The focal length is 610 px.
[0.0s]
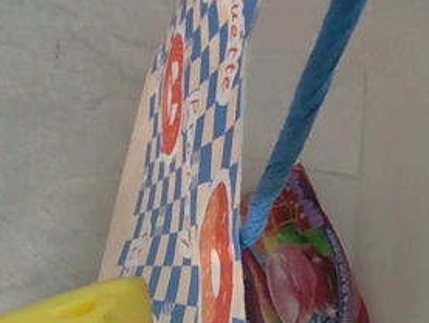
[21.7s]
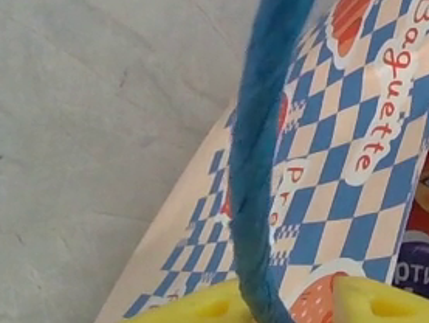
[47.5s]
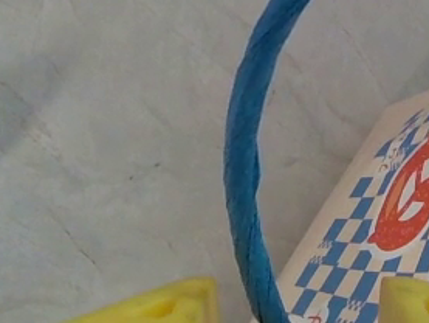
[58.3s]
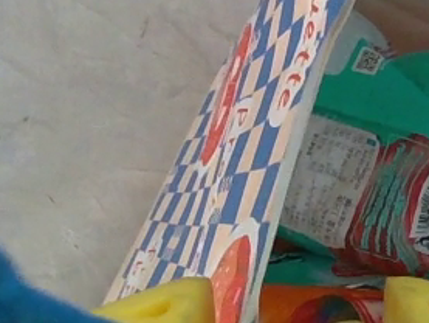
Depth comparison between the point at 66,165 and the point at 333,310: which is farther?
The point at 66,165.
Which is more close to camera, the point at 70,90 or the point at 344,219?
The point at 344,219.
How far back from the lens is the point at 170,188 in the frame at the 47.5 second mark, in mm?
360 millimetres.
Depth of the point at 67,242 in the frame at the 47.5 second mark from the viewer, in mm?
341 millimetres.
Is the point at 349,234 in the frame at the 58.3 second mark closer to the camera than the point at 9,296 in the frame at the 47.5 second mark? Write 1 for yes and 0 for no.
1
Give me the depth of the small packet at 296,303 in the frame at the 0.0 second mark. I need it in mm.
373 millimetres.
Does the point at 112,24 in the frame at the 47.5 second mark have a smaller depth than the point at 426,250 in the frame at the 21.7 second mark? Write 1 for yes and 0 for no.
0
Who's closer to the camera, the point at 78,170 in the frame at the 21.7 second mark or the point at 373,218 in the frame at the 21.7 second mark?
The point at 373,218 in the frame at the 21.7 second mark.
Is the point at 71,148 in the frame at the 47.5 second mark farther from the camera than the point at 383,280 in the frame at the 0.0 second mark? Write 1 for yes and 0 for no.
0
